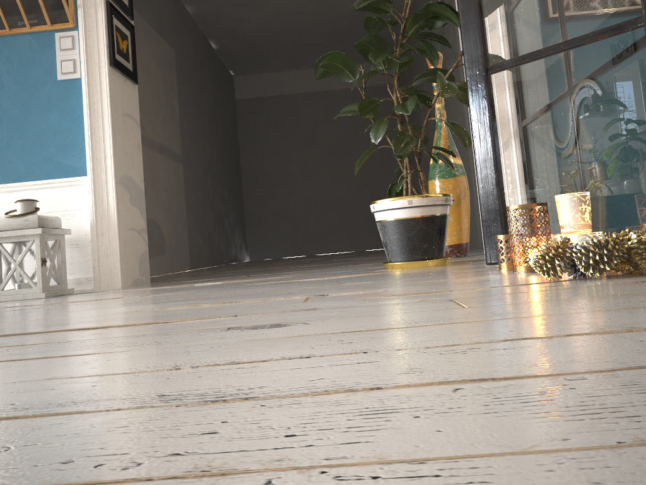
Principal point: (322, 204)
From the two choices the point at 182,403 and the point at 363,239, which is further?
the point at 363,239

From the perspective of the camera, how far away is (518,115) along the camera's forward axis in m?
1.80

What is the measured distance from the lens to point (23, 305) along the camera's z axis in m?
2.08

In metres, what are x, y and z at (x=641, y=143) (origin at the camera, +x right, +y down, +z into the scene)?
(0.88, -0.17, 1.54)

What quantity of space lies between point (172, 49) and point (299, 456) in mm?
5876

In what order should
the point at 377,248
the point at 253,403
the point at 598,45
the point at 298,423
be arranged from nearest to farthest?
the point at 298,423 < the point at 253,403 < the point at 598,45 < the point at 377,248

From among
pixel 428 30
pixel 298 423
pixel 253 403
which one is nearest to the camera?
pixel 298 423

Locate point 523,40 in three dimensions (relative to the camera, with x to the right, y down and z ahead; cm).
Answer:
(64, -52, 178)

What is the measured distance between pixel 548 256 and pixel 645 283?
0.22 m

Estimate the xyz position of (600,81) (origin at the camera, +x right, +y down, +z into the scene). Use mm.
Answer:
(803, -356, 1616)

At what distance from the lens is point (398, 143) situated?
7.52 ft

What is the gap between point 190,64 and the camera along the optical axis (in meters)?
6.39

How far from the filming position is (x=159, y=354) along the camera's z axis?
735mm

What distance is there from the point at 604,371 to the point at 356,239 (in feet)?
27.5

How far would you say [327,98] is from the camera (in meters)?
9.01

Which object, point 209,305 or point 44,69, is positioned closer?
point 209,305

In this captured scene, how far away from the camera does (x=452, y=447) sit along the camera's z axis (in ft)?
1.07

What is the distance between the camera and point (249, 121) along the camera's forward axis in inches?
356

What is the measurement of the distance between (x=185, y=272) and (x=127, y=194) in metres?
2.08

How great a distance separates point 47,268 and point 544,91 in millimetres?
2318

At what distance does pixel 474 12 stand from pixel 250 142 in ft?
24.0

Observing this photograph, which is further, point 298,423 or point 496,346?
point 496,346

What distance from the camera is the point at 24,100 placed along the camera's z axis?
298 cm
